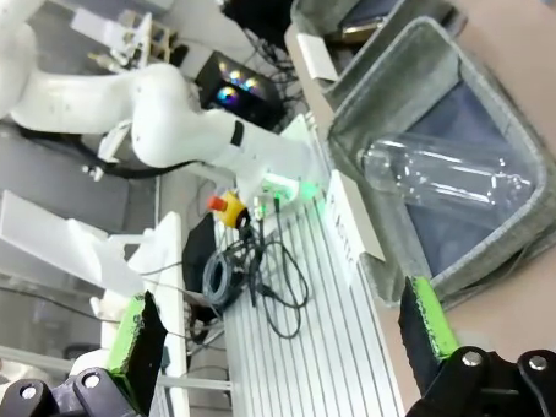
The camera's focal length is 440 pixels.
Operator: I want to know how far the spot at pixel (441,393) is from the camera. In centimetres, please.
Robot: 8.8 centimeters
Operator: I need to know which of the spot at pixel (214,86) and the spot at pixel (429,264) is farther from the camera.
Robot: The spot at pixel (214,86)
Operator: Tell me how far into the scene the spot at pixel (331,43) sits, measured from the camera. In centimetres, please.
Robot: 75.4 centimeters
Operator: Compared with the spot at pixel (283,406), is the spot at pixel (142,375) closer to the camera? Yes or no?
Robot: Yes
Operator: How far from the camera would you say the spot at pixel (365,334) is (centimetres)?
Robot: 73.8 centimeters
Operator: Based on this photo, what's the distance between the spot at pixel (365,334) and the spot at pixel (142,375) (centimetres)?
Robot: 66.9 centimeters
